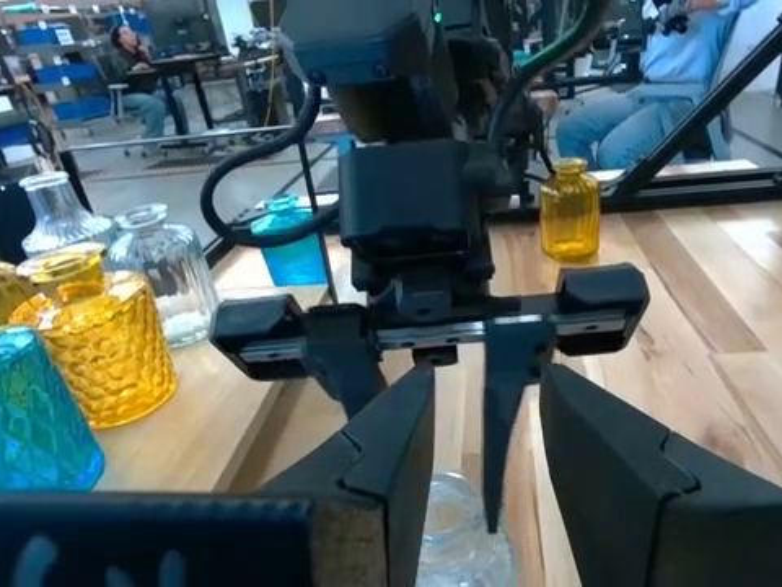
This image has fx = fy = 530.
(1) Which side would I find the teal-blue vase near (7, 434) on relative to my fingers, left or right? Reply in plain English.
Solution: Left, I think.
(2) I need the approach-axis distance from the fingertips to the teal-blue vase near (7, 434). Reply in plain English.
Solution: 4.2 inches in the pointing direction.
(3) In the gripper frame, how far must I translate up or down so I'm aligned with the teal-blue vase near (7, 434)? Reply in plain English.
Solution: Go 3.3 inches down.
